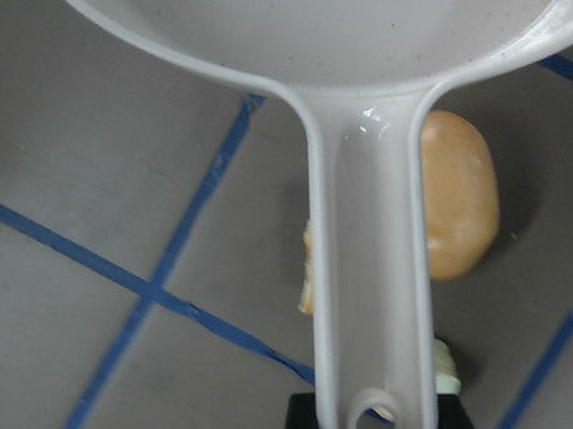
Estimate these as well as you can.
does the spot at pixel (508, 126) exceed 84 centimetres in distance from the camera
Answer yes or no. No
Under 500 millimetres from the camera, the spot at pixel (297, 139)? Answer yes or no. Yes
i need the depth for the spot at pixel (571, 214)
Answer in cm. 34.2 centimetres
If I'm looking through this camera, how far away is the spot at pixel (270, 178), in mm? 362 millimetres
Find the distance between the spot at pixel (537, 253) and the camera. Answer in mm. 347 millimetres
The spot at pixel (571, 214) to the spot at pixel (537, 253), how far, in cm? 3.1 centimetres
